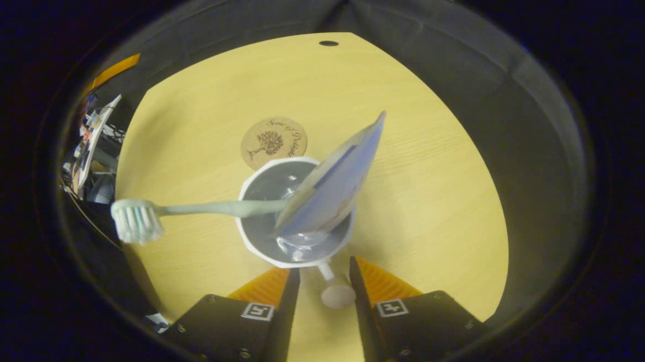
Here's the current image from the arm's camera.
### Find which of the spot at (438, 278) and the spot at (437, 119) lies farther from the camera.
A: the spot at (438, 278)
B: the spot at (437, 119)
B

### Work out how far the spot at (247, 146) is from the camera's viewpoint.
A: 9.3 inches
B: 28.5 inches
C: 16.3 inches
A

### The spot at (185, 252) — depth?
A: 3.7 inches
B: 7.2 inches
B

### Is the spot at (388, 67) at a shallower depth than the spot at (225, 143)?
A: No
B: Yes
A

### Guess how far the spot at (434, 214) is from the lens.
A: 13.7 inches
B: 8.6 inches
B

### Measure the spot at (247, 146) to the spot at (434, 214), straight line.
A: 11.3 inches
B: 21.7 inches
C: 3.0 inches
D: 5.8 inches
A

